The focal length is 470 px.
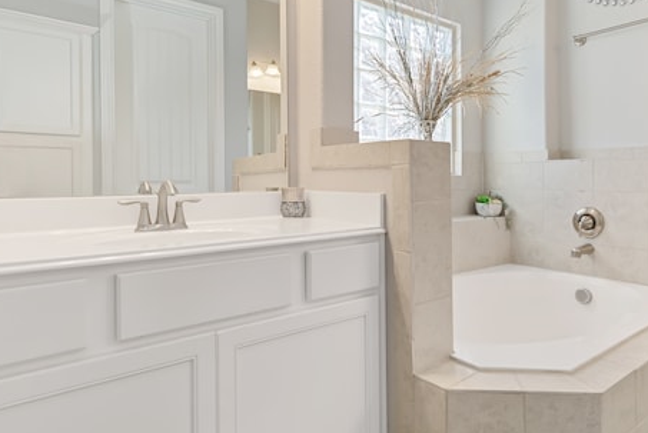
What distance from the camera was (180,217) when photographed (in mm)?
1585

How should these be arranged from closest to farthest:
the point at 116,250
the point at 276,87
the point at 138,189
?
the point at 116,250 < the point at 138,189 < the point at 276,87

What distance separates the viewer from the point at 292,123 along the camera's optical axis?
1895 mm

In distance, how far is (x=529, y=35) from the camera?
2.59 m

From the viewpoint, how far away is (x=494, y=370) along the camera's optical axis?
4.34 feet

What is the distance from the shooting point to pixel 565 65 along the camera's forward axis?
2578 millimetres

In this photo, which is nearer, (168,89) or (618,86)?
(168,89)

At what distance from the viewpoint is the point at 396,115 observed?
2.49 meters

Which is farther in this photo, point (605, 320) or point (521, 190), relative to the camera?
point (521, 190)

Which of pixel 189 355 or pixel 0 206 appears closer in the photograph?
pixel 189 355

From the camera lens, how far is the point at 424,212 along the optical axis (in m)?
1.37

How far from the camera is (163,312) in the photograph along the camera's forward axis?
1074 millimetres

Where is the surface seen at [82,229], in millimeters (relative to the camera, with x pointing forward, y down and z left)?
(1488, 35, 715)

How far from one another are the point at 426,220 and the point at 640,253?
148 cm

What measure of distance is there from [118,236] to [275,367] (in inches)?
22.9

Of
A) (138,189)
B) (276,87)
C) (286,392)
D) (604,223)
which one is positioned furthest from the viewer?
(604,223)

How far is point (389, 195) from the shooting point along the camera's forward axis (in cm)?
141

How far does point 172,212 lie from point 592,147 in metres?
2.22

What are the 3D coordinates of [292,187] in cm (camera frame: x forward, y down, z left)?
(181, -11, 11)

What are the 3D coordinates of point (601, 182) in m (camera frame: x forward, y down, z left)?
(2.29, -0.18, -1.43)

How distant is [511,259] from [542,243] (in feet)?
0.75

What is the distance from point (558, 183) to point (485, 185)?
0.49 m

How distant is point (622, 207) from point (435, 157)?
1.44m
